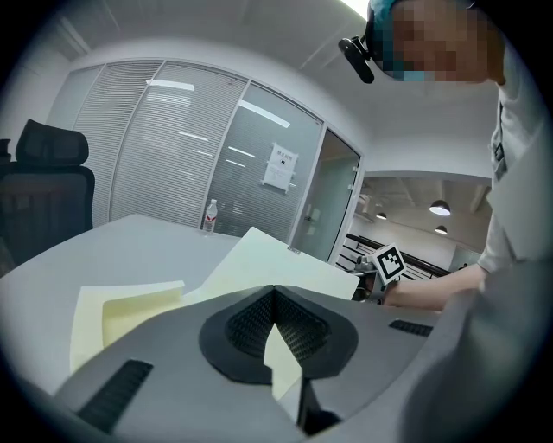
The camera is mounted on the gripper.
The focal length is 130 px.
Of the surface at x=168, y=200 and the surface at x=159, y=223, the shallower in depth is the surface at x=159, y=223.
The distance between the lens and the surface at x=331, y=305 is 6.6 centimetres.
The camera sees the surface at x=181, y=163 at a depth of 100.2 centimetres.
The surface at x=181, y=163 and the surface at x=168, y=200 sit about 36.2 centimetres from each other.
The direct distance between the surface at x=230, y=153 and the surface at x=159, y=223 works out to 88.1 centimetres.
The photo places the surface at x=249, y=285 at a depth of 29.3 centimetres.
